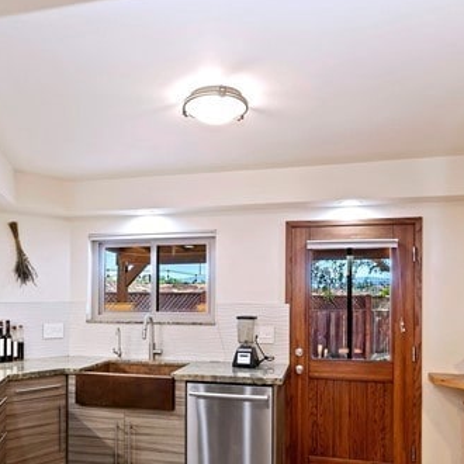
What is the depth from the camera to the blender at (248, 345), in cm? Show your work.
Opposite edges: (252, 315), (248, 368)
Actual span across the view ≈ 40.4 cm
Span in pixels = √((252 - 248)² + (368 - 315)²) = 53 px
Focal length ≈ 490 px
Depth = focal length × actual span / span in pixels = 490 × 40.4 / 53 = 373.5 cm
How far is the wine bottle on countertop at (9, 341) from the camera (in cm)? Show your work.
Opposite edges: (9, 320), (9, 362)
Actual span across the view ≈ 33.1 cm
Span in pixels = 362 - 320 = 42 px
Depth = focal length × actual span / span in pixels = 490 × 33.1 / 42 = 386.2 cm
